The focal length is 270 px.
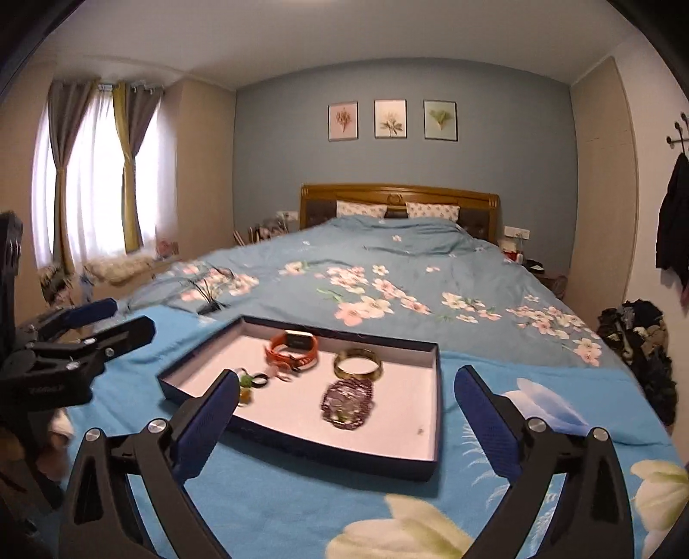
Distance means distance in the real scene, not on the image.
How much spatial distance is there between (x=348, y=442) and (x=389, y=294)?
57.0 centimetres

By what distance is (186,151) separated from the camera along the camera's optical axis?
1955 mm

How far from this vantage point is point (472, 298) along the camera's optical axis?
84.1 cm

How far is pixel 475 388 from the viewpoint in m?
0.09

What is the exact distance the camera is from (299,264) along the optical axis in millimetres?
997

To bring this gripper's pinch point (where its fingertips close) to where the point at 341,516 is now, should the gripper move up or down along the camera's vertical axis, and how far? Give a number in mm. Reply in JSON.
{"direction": "down", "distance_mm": 125}

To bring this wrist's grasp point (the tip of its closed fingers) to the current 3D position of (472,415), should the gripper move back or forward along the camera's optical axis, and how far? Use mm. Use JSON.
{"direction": "back", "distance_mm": 41}

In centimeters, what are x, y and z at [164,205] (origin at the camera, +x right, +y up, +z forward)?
(-182.3, 92.6, 207.8)

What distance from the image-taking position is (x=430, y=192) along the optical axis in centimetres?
204.1

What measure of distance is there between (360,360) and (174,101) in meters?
2.99

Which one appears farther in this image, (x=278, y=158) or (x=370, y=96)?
(x=278, y=158)

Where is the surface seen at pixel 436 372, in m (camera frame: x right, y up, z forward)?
(0.106, -0.088, 0.292)

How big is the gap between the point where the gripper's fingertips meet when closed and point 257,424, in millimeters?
123

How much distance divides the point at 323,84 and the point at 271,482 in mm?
2946

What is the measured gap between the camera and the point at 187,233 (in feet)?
7.38

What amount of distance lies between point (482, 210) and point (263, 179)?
2.21 m

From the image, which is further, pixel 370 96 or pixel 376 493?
pixel 370 96

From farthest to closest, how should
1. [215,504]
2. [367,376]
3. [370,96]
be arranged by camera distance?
[370,96], [367,376], [215,504]

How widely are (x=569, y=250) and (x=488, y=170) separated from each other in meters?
1.09

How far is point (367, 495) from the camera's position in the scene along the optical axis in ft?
0.54

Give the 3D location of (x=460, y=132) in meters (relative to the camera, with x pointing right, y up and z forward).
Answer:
(1.005, 1.451, 1.821)

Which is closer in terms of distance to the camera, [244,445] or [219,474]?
[219,474]

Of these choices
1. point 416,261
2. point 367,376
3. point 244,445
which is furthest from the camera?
point 416,261

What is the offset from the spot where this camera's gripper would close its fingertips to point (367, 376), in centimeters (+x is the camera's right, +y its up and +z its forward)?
(2.4, -5.6, 17.4)

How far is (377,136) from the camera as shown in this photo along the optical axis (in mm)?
2071

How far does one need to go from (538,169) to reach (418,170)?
1147 mm

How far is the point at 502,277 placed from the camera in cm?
103.3
